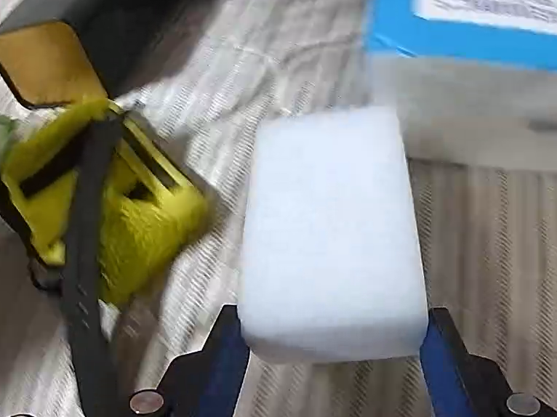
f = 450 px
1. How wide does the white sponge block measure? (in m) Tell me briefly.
The white sponge block is approximately 0.049 m in width.
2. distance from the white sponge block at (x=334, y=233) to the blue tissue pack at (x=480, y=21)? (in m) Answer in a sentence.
The straight-line distance between the white sponge block and the blue tissue pack is 0.096 m.
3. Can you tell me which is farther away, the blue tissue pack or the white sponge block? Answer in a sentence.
Seen from the camera, of the blue tissue pack and the white sponge block the further one is the blue tissue pack.
